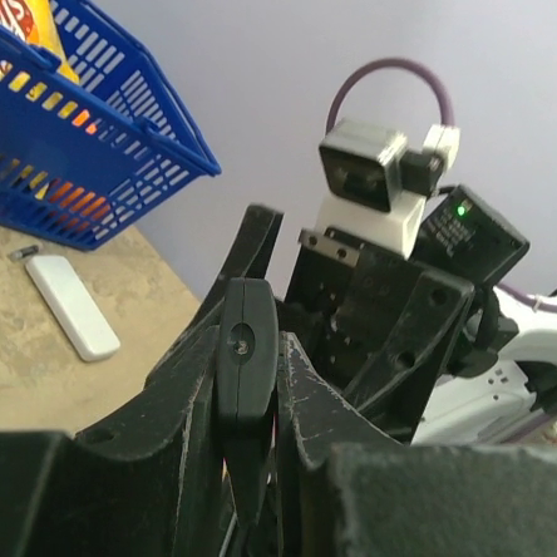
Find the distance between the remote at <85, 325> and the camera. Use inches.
Approx. 20.6 inches
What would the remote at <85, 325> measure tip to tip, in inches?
Approx. 5.4 inches
